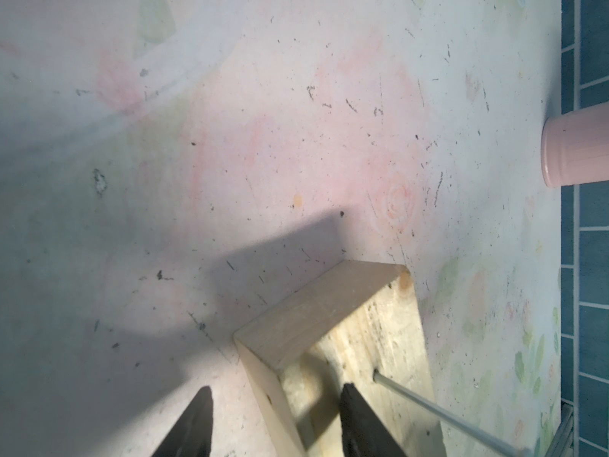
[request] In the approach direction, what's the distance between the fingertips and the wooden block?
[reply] 0.3 inches.
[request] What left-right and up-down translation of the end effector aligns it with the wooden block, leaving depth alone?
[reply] Correction is 1.0 inches right and 0.8 inches up.
